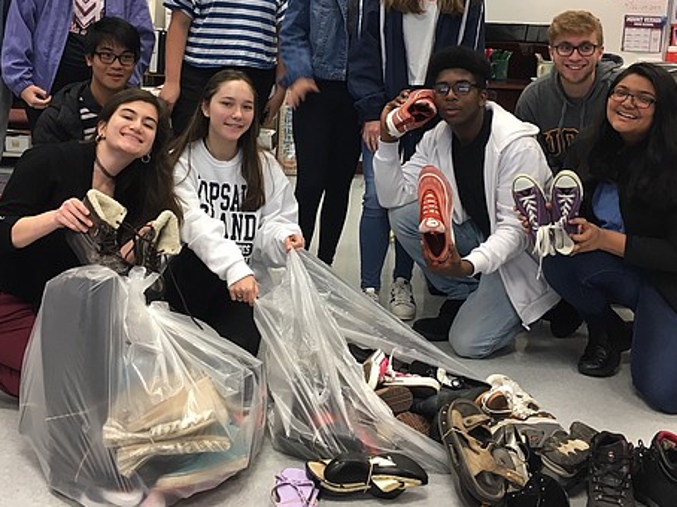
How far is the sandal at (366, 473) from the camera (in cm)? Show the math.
Edge pixels: (314, 482), (426, 472)
Real size ≈ 25.2 cm
Apparent size = √((426 - 314)² + (482 - 472)²) = 112 px
Focal length ≈ 780 px
Depth = focal length · real size / apparent size = 780 · 25.2 / 112 = 175.5 cm
